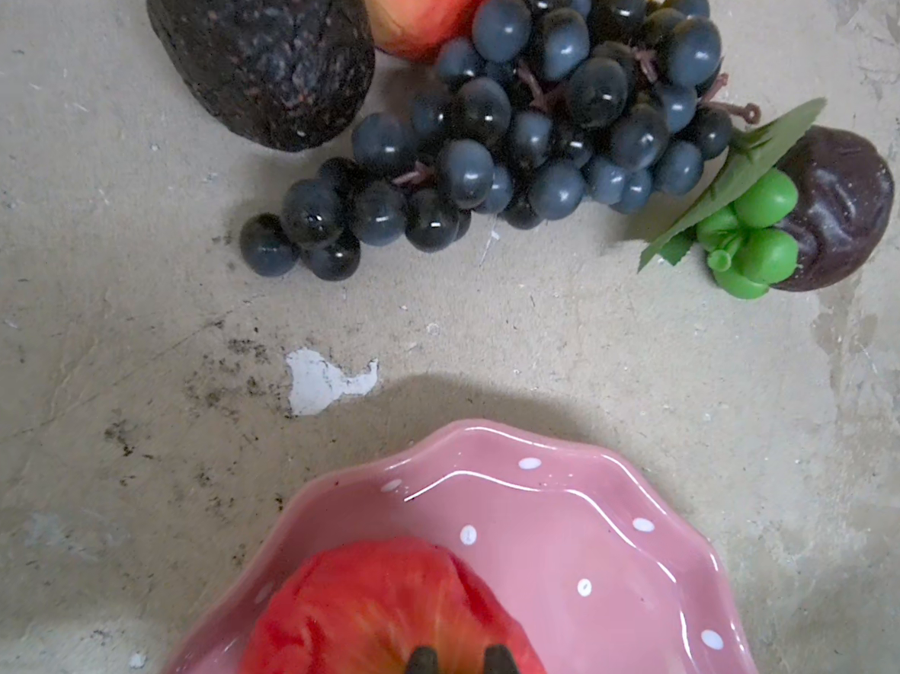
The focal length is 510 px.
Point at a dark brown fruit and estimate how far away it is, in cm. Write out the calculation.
Pixel: (257, 7)
Opposite edges: (164, 44), (372, 44)
Size in pixels = 372 - 164 = 208 px
Physical size ≈ 5.5 cm
Distance from the camera = focal length × physical size / size in pixels = 510 × 5.5 / 208 = 13.5 cm
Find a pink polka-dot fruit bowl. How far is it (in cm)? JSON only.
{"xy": [607, 576], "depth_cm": 18.3}
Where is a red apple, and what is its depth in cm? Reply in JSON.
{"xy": [373, 601], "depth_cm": 10.1}
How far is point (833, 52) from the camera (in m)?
0.286
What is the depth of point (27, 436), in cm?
14.3
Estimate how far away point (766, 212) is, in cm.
19.1
